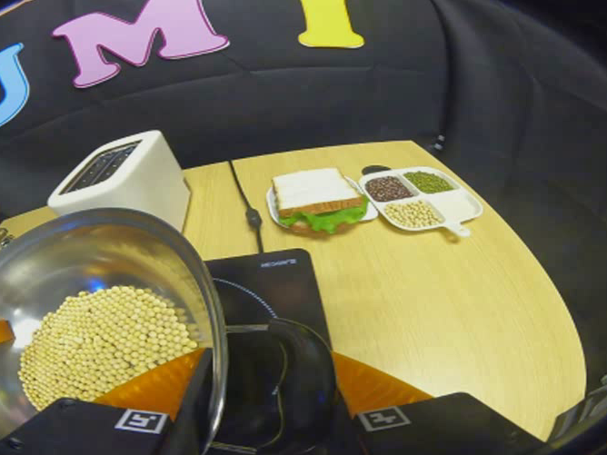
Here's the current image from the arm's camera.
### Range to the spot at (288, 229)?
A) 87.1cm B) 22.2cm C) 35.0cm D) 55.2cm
C)

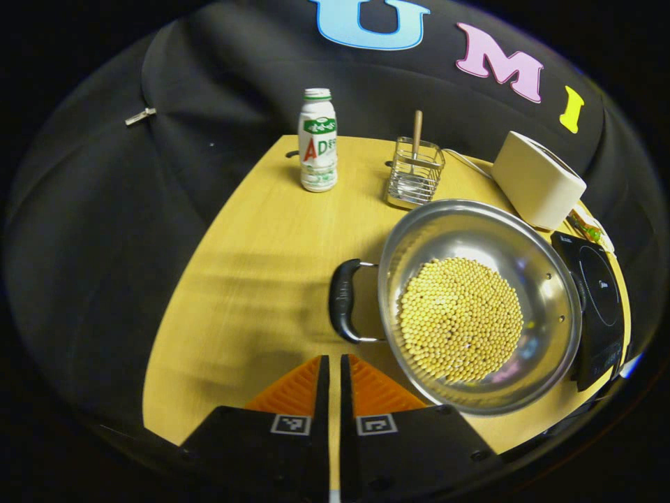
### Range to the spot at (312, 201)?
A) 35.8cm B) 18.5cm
A)

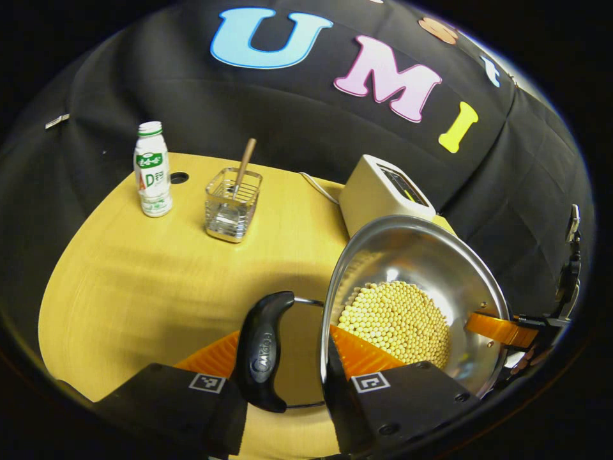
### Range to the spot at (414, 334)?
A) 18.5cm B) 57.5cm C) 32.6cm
A)

